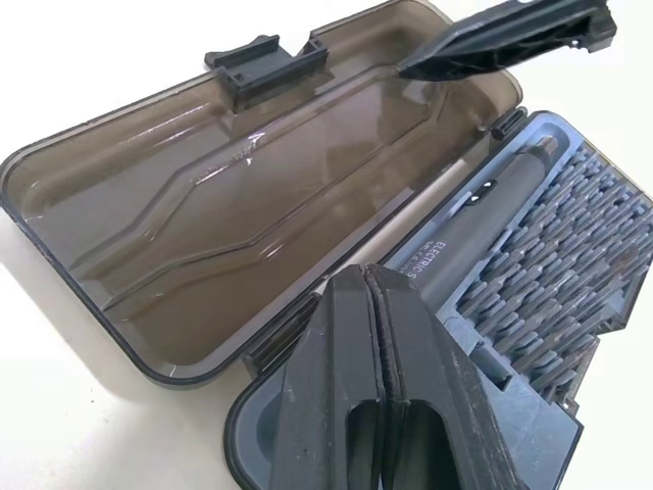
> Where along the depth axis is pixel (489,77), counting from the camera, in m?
0.192 metres
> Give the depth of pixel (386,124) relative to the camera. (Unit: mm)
170 millimetres
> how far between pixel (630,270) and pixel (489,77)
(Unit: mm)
107 millimetres
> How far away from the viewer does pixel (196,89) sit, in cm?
14.3 centimetres
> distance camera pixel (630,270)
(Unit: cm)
15.6 centimetres
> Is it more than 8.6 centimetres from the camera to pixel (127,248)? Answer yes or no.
yes
